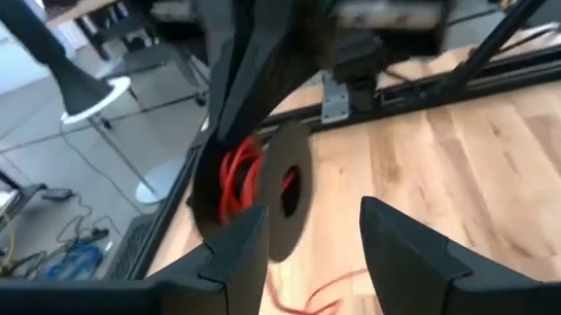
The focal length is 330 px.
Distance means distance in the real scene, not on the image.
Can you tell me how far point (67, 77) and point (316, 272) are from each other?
1.719 meters

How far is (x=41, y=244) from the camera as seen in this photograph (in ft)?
6.937

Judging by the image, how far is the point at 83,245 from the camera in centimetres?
194.2

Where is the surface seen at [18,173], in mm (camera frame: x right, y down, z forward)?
(-2406, 147, 3092)

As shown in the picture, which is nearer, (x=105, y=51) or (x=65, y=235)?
(x=65, y=235)

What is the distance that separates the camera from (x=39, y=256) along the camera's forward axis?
79.69 inches

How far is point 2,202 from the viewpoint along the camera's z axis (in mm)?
2329

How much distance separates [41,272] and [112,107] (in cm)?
208.8

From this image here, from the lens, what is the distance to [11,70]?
4582 millimetres

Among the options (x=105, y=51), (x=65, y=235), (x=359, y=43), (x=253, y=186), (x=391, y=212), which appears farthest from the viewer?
(x=105, y=51)

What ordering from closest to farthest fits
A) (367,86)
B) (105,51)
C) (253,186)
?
(253,186)
(367,86)
(105,51)

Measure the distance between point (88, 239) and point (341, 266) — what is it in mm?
2000

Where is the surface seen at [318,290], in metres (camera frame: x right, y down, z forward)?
(0.046, 0.160, 0.399)

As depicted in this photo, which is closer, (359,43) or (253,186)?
(253,186)

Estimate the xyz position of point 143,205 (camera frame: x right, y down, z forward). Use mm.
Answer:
(-820, 288, 2022)

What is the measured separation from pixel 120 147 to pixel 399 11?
2.936 meters

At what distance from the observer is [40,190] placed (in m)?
2.519

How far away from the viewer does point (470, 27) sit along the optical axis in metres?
2.113

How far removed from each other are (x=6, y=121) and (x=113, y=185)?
2.981 metres

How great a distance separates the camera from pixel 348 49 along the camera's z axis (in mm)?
509

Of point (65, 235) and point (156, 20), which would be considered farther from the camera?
point (65, 235)

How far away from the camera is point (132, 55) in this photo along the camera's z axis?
3.181m

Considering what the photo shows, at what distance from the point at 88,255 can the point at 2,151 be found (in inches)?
102.50
